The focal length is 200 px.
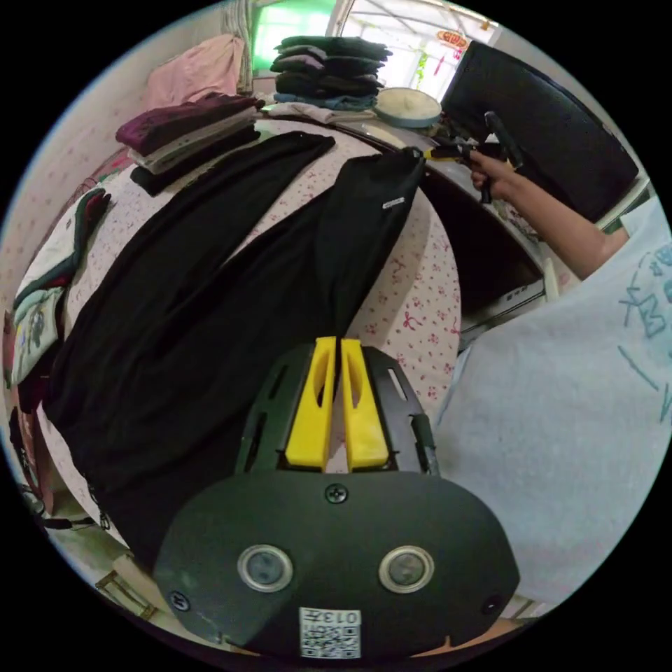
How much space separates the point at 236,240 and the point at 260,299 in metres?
0.120

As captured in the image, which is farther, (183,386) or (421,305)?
(421,305)

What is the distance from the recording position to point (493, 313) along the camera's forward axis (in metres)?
0.679

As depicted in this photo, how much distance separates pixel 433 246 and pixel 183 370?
0.463 metres

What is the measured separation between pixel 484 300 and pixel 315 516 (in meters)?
0.968

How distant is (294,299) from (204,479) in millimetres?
258

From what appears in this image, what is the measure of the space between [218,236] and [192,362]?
0.667 ft

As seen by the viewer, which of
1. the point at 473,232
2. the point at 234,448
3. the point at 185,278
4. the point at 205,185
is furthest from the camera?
the point at 473,232

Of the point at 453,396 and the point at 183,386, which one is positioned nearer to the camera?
the point at 183,386

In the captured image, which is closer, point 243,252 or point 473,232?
point 243,252

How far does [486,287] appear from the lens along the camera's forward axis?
0.662 m

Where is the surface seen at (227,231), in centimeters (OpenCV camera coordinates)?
(-18.0, -17.9, 26.3)

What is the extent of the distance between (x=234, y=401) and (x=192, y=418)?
0.197ft

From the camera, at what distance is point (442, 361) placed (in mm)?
274

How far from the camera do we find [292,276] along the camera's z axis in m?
0.259

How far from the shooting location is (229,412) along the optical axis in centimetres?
20.0

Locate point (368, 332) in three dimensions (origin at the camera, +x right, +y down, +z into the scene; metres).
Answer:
(0.041, -0.011, 0.262)

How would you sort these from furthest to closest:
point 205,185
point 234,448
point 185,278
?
point 205,185
point 185,278
point 234,448

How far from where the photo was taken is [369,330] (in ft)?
0.864

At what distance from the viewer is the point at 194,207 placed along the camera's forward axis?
26.4cm

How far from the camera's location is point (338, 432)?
0.216 meters

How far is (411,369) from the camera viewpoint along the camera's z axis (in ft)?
0.856

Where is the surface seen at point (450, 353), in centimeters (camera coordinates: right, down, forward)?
(17.8, 1.9, 28.1)
